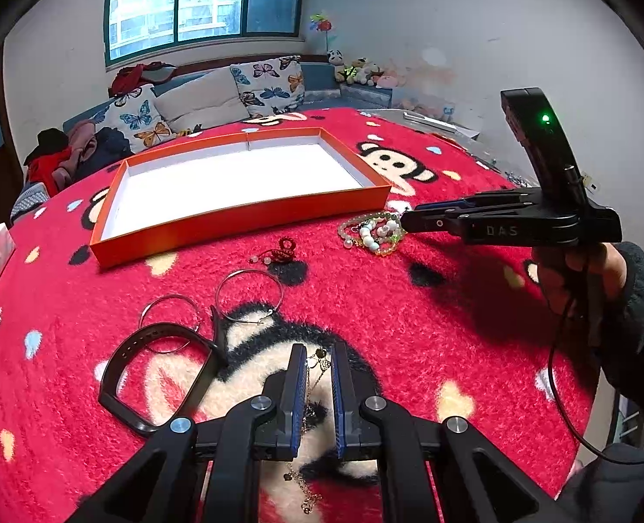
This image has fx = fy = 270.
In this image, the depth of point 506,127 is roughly 55.2 in.
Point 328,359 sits 6.2 in from the camera.
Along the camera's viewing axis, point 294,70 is 67.3 in out.
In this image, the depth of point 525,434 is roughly 4.6 in.
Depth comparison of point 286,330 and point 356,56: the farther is point 356,56.
